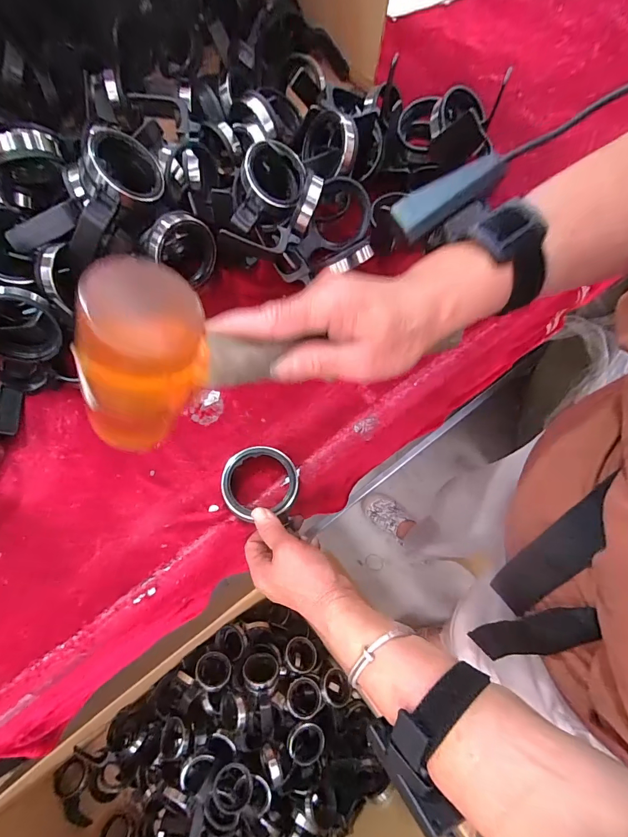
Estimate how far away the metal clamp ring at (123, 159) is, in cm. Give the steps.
Opposite edges: (84, 150), (164, 181)
Real size ≈ 8.6 cm
Apparent size = √((164 − 84)² + (181 − 150)²) = 86 px
Focal length ≈ 390 px
Distance from the camera = focal length × real size ÷ apparent size = 390 × 8.6 ÷ 86 = 39.0 cm
